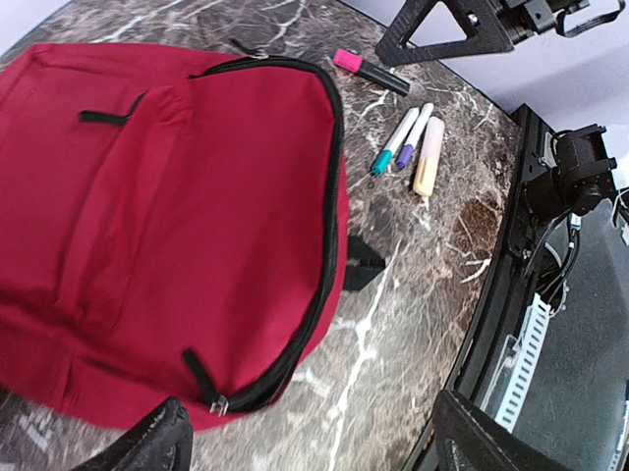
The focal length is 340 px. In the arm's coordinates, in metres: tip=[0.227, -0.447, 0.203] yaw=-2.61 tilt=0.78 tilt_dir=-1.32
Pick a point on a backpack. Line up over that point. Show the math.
Backpack: at (175, 208)
Spot straight below the gripper: (267, 380)
Gap right in the image ≈ -0.074 m
Gap up in the image ≈ 0.132 m
Image right, in the arm's axes = (cos(yaw), sin(yaw)) = (cos(-2.61), sin(-2.61)) = (-0.862, -0.507)
Image up, in the arm's axes = (-sin(yaw), cos(yaw)) = (0.507, -0.862)
Move = gap right × image right + gap up × image up = -0.074 × (-0.862, -0.507) + 0.132 × (0.507, -0.862) = (0.131, -0.076) m
Target = tip + move = (0.227, -0.447) + (0.131, -0.076) = (0.358, -0.523) m
Distance to move = √(0.131² + (-0.076)²) = 0.151 m
Lined up to begin with (within 0.02 m)? 0.151 ≥ 0.02, so no
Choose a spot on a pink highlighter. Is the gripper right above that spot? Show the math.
Pink highlighter: at (348, 61)
Spot straight below the gripper: (267, 380)
Gap right in the image ≈ 0.099 m
Gap up in the image ≈ 0.354 m
Image right, in the arm's axes = (cos(yaw), sin(yaw)) = (cos(-2.61), sin(-2.61)) = (-0.862, -0.507)
Image up, in the arm's axes = (-sin(yaw), cos(yaw)) = (0.507, -0.862)
Move = gap right × image right + gap up × image up = 0.099 × (-0.862, -0.507) + 0.354 × (0.507, -0.862) = (0.094, -0.355) m
Target = tip + move = (0.227, -0.447) + (0.094, -0.355) = (0.321, -0.802) m
Distance to move = √(0.094² + (-0.355)²) = 0.367 m
Lined up (within 0.02 m)? 0.367 ≥ 0.02, so no
